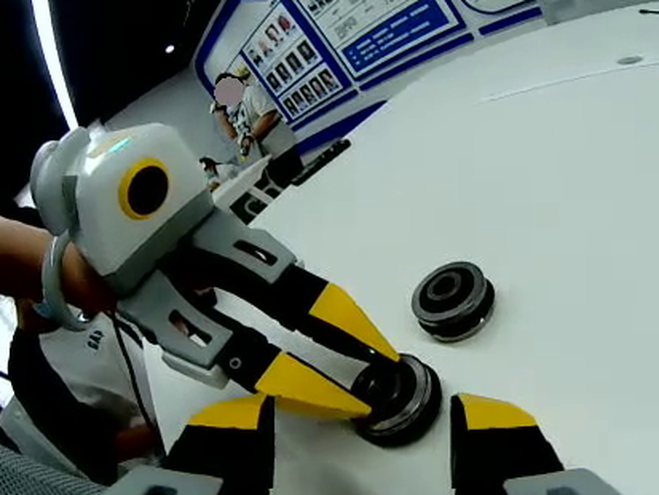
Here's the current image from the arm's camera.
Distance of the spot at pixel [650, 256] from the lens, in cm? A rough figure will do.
about 11 cm
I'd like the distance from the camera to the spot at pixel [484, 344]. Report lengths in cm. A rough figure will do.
about 14 cm
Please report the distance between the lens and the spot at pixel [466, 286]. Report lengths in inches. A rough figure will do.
about 6 in
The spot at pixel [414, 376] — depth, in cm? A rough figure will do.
about 13 cm
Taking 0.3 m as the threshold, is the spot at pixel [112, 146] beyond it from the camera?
no
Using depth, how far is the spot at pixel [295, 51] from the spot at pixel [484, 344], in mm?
about 3235 mm
